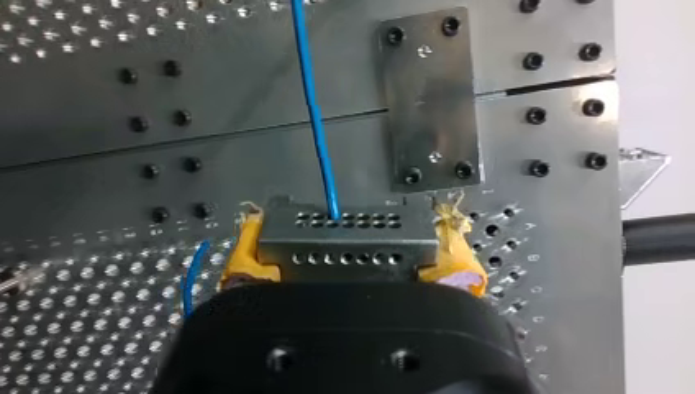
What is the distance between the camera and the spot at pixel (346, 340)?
About 7.7 centimeters.
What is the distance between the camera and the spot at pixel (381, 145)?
About 30.0 centimeters.
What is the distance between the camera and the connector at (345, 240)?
About 11.7 centimeters.
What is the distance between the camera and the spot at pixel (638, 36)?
About 29.0 centimeters.
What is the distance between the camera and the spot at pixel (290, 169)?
About 31.3 centimeters.
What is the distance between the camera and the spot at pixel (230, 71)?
About 30.5 centimeters.
